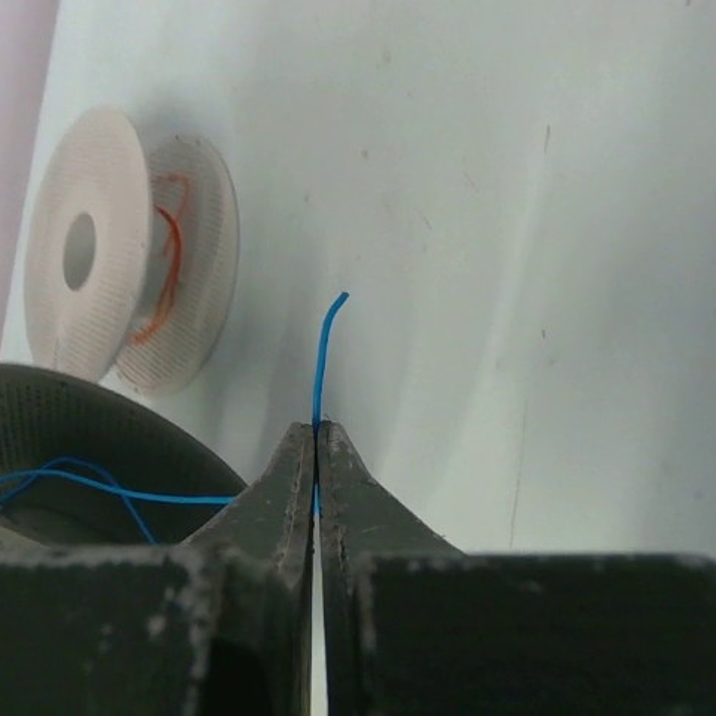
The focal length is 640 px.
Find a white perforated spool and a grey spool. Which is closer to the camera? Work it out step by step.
White perforated spool: at (158, 364), depth: about 47.6 cm
Grey spool: at (5, 418), depth: about 29.0 cm
Depths: 29.0 < 47.6
Closer: grey spool
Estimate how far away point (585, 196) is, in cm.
25.2
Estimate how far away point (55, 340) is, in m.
0.458
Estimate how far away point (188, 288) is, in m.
0.454
